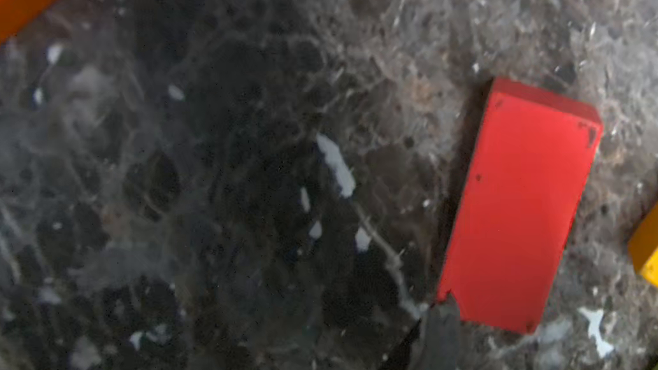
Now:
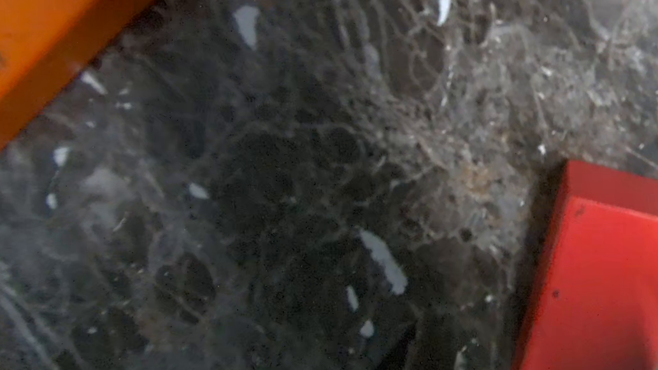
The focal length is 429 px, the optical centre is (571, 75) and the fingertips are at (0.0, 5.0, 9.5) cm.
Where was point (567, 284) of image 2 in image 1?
[488, 170]
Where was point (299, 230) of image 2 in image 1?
[262, 132]
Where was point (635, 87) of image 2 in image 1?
[551, 18]
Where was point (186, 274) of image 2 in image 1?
[155, 171]
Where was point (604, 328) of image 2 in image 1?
[518, 213]
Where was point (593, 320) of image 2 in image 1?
[508, 207]
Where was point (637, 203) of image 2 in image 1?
[547, 101]
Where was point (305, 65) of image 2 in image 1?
out of view
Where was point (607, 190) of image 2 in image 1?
[523, 91]
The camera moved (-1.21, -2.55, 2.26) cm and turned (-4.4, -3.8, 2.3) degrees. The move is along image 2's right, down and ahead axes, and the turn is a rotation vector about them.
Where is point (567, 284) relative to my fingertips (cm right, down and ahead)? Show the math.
Same point in image 1: (488, 170)
Lens distortion: small
Without the rotation = (488, 170) rotated by (4.4, 3.8, -2.3) degrees = (521, 138)
Parallax in y = 138 - 284 = -146 px
Pixels from centre = 138 - 75 = 63 px
Depth = (focal length * move down - pixels from centre * move ahead) / parallax = (429 * (-2.55) - 63 * 2.26) / (-146) = (-1093.95 - 142.38) / (-146) = -1236.33 / (-146) = 8.5 cm
Right of the camera ~ -0.1 cm
Down from the camera ~ 3.8 cm
Offset = (right, down, depth) - fingertips = (-0.1, 3.8, 8.5) - (0.0, 5.0, 9.5) = (-0.1, -1.2, -1.0) cm
Would the fingertips close on that exact spot? maybe
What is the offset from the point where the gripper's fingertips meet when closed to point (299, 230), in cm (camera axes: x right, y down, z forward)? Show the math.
Same point in image 1: (262, 132)
Lens distortion: small
Without the rotation = (262, 132) rotated by (4.4, 3.8, -2.3) degrees = (307, 108)
Parallax in y = 108 - 230 = -122 px
Pixels from centre = 108 - 75 = 33 px
Depth = (focal length * move down - pixels from centre * move ahead) / parallax = (429 * (-2.55) - 33 * 2.26) / (-122) = (-1093.95 - 74.58) / (-122) = -1168.53 / (-122) = 9.6 cm
Right of the camera ~ -6.1 cm
Down from the camera ~ 3.2 cm
Offset = (right, down, depth) - fingertips = (-6.1, 3.2, 9.6) - (0.0, 5.0, 9.5) = (-6.1, -1.8, 0.1) cm
Would the fingertips close on that exact spot? no
